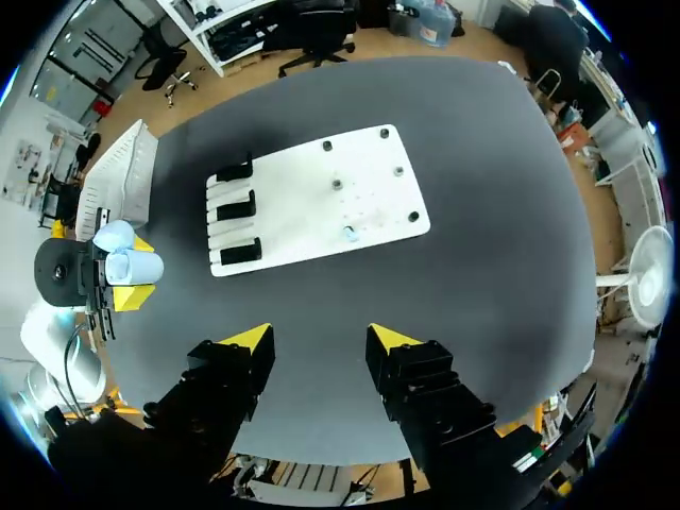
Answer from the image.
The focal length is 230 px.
1. hey which is further back, point column 291, row 141 or point column 504, row 340
[A] point column 504, row 340
[B] point column 291, row 141
B
2. Is the camera more than 400 millimeters away from point column 287, row 133?
[A] No
[B] Yes
A
3. Measure how far point column 291, row 141 and point column 437, row 163 are from each other.
[A] 208 millimeters
[B] 364 millimeters
A
4. Tell me how far it is between point column 340, row 111 and point column 287, row 133.
[A] 315 millimeters
[B] 167 millimeters
[C] 597 millimeters
[D] 88 millimeters
D
5. What's the spatial distance between point column 237, row 124 and point column 504, row 340?
[A] 282 millimeters
[B] 1015 millimeters
[C] 148 millimeters
[D] 535 millimeters
D
